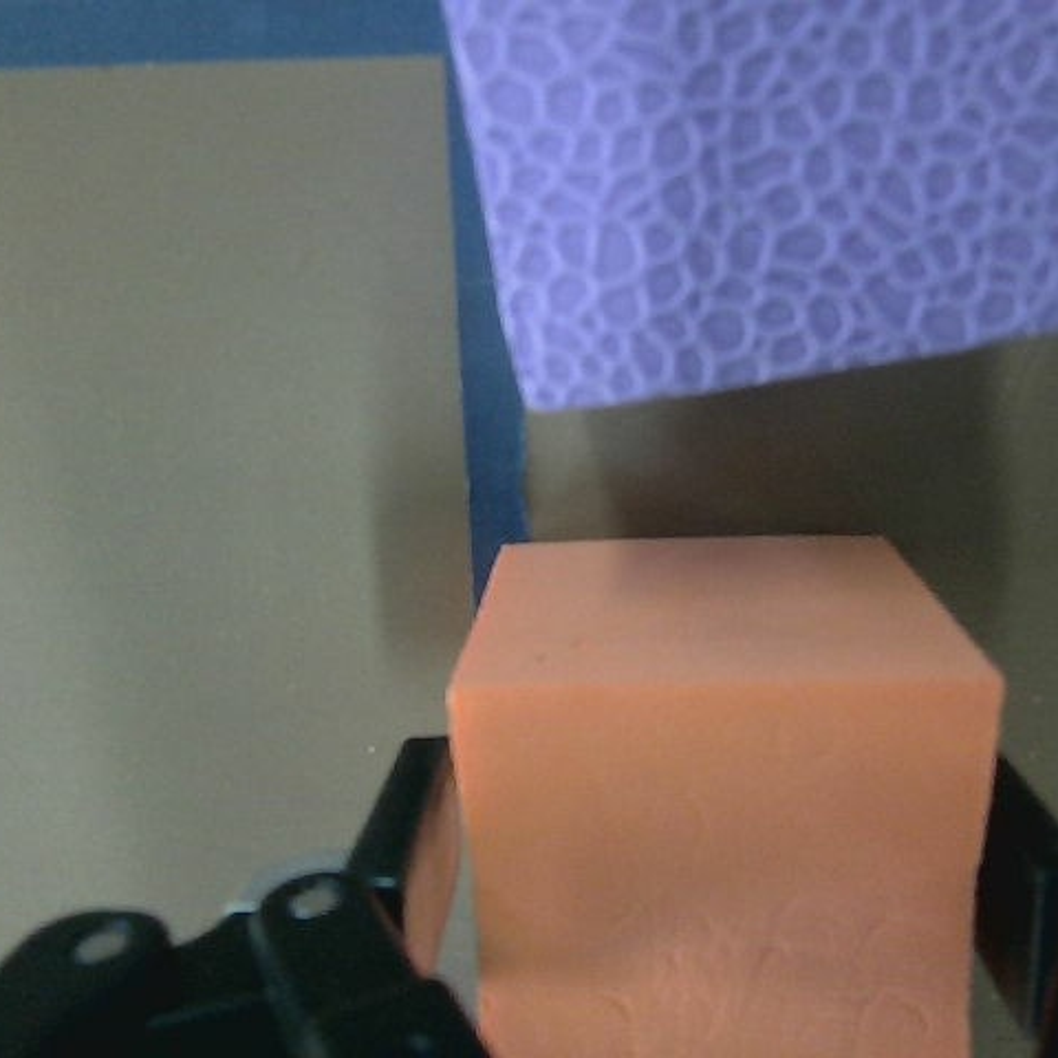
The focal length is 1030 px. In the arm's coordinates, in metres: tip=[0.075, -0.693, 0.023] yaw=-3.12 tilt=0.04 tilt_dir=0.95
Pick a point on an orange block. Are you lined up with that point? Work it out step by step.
Orange block: pixel (724, 743)
Where the gripper would land: (696, 775)
Error right in the image ≈ 0.003 m
Error up in the image ≈ 0.024 m
Image right, in the arm's axes = (cos(yaw), sin(yaw)) = (cos(-3.12), sin(-3.12)) = (-1.000, -0.022)
Image up, in the arm's axes = (-sin(yaw), cos(yaw)) = (0.022, -1.000)
Move = error right * image right + error up * image up = 0.003 * (-1.000, -0.022) + 0.024 * (0.022, -1.000) = (-0.002, -0.024) m
New position = tip + move = (0.075, -0.693) + (-0.002, -0.024) = (0.073, -0.717) m
Distance to move = sqrt((-0.002)^2 + (-0.024)^2) = 0.024 m
Lined up (within 0.02 m)? 0.024 >= 0.02, so no
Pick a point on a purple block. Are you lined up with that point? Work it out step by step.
Purple block: pixel (743, 192)
Where the gripper would land: (696, 775)
Error right in the image ≈ 0.004 m
Error up in the image ≈ 0.082 m
Image right, in the arm's axes = (cos(yaw), sin(yaw)) = (cos(-3.12), sin(-3.12)) = (-1.000, -0.022)
Image up, in the arm's axes = (-sin(yaw), cos(yaw)) = (0.022, -1.000)
Move = error right * image right + error up * image up = 0.004 * (-1.000, -0.022) + 0.082 * (0.022, -1.000) = (-0.002, -0.082) m
New position = tip + move = (0.075, -0.693) + (-0.002, -0.082) = (0.073, -0.775) m
Distance to move = sqrt((-0.002)^2 + (-0.082)^2) = 0.082 m
Lined up (within 0.02 m)? 0.082 >= 0.02, so no
